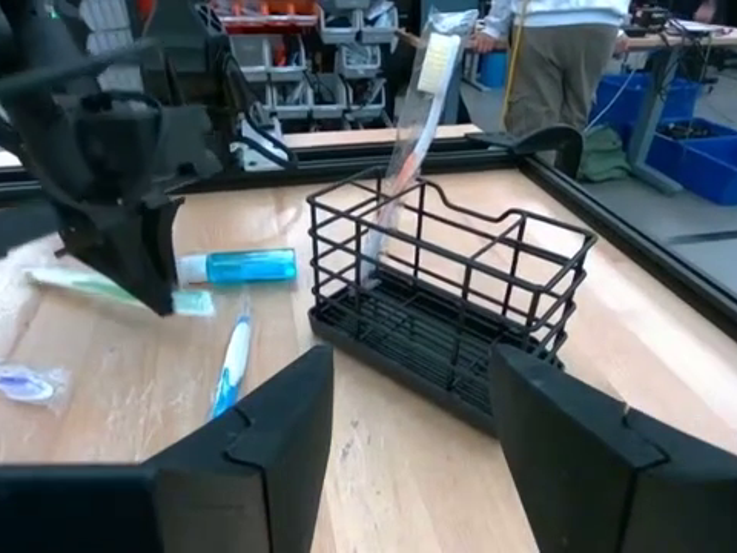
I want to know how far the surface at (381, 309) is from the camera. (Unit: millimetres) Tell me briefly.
The distance from the camera to the surface at (381, 309) is 357 millimetres.
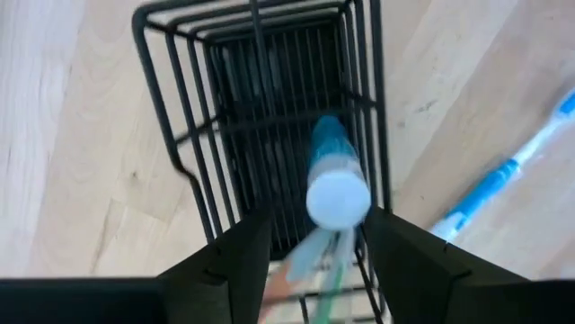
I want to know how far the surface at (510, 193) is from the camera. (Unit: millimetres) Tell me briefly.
The distance from the camera to the surface at (510, 193) is 205 millimetres.
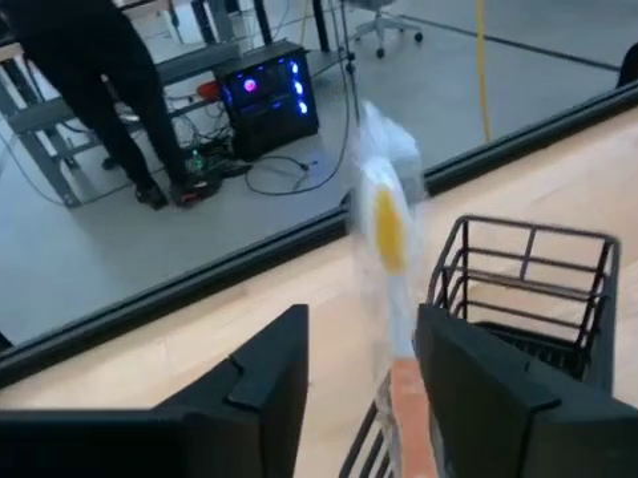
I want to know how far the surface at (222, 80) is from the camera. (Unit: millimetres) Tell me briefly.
The distance from the camera to the surface at (222, 80) is 2203 millimetres.
